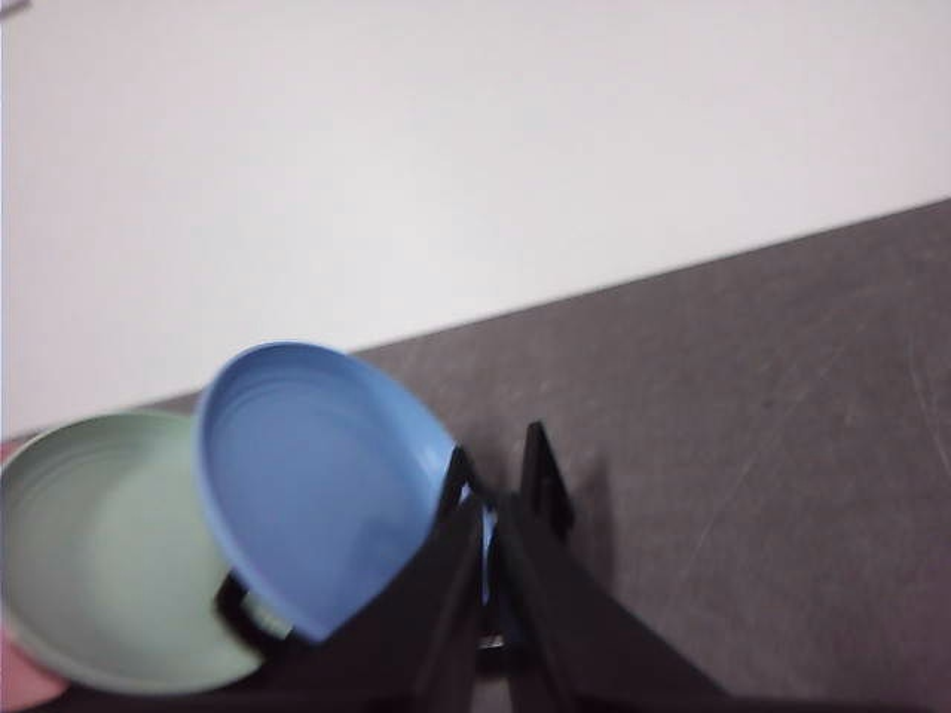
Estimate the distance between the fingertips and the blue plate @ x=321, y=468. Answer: 289 mm.
